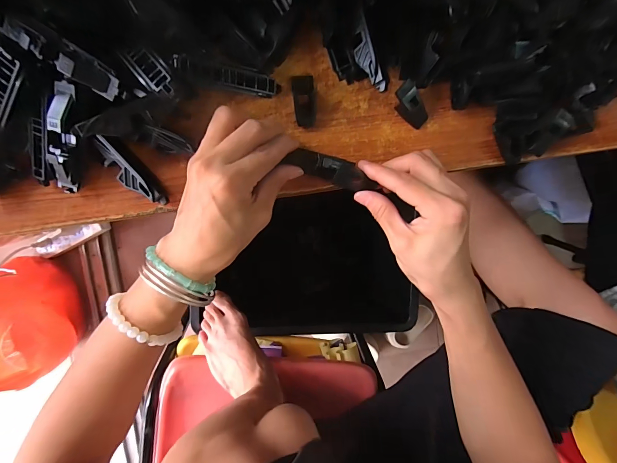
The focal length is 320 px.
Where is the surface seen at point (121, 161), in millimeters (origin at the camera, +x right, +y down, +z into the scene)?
(-140, -53, 237)

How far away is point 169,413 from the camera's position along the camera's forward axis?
467mm

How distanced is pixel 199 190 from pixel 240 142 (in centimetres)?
4.3

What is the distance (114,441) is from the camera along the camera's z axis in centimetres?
26.0

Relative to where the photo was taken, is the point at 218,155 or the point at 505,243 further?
the point at 505,243

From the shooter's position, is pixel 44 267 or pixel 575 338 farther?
pixel 44 267

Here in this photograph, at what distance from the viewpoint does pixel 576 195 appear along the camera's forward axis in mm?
744

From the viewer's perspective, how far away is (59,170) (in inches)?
9.00

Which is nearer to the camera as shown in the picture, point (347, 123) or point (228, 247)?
point (228, 247)

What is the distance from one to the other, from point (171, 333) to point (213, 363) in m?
0.246

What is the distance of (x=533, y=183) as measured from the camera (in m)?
0.795

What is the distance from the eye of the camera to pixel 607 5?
246mm

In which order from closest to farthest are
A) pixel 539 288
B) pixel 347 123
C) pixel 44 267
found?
pixel 347 123 < pixel 539 288 < pixel 44 267

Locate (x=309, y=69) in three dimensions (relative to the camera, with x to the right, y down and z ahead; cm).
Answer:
(0.1, -13.8, 26.6)

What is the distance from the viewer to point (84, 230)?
2.424 feet

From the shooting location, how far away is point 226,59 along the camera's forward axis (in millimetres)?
246

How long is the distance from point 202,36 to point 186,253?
0.162 meters

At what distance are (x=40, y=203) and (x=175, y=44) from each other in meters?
0.162

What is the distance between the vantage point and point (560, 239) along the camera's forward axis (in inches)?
35.77

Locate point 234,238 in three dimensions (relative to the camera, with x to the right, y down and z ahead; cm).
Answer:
(-5.2, 0.5, 22.2)

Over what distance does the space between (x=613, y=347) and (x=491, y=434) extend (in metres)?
0.190

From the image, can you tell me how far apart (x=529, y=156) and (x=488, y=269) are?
0.202 meters

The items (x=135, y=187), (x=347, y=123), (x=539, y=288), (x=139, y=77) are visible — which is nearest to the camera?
(x=139, y=77)
